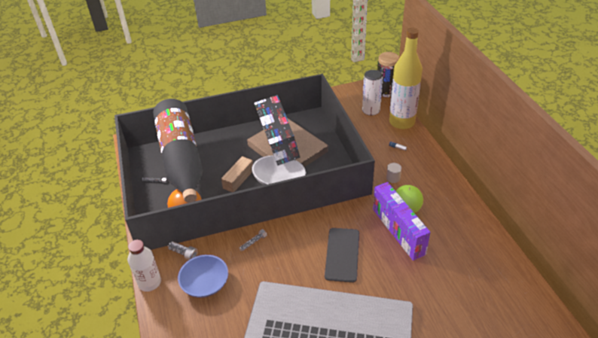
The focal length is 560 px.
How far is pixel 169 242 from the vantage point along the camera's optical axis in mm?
1339

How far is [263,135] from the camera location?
62.44 inches

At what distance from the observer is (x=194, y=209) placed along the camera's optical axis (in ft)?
4.23

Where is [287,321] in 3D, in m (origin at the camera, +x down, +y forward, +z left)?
(0.321, 1.169, 0.024)

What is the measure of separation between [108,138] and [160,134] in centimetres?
133.8

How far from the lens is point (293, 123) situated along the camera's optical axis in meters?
1.62

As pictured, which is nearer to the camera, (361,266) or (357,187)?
(361,266)

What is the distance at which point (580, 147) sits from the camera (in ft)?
3.69

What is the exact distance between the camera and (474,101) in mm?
1439

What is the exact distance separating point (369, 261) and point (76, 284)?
4.060ft

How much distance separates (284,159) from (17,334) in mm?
1167

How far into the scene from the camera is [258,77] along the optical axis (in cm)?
294.5

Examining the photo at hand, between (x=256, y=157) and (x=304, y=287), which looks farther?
(x=256, y=157)

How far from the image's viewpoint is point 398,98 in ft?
5.13

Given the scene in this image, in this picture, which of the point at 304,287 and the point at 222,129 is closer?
the point at 304,287

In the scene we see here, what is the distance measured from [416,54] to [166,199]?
762 millimetres

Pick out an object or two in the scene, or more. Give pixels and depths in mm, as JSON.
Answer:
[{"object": "bolt", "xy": [184, 250], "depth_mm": 1302}, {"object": "bowl", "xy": [275, 172], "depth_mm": 1474}, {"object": "box", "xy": [401, 221], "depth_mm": 1276}, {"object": "bottle", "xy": [406, 84], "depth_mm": 1522}]

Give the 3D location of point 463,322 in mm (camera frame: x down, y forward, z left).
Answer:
(322, 1165, -345)
